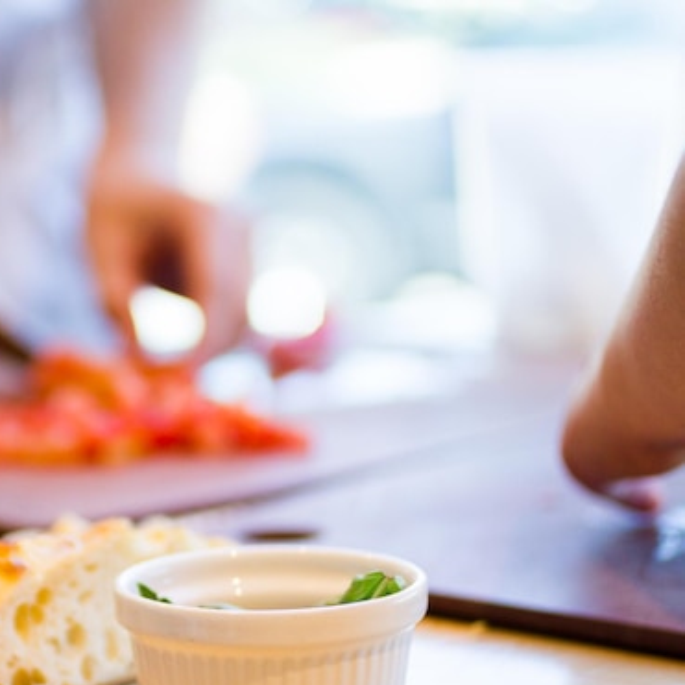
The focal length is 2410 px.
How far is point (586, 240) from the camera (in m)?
1.362
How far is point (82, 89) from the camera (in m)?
1.572
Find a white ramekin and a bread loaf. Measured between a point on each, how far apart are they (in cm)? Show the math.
White ramekin: pixel (268, 652), depth ≈ 73.9 cm
Bread loaf: pixel (6, 619), depth ≈ 79.1 cm
Offset across the image ≈ 8.3 cm
Depth offset = 79.1 - 73.9 = 5.2 cm
Distance = sqrt(offset across the image^2 + depth offset^2) = sqrt(8.3^2 + 5.2^2) = 9.8 cm
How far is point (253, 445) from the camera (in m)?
1.163
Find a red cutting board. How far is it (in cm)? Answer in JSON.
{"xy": [224, 475], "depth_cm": 111.2}
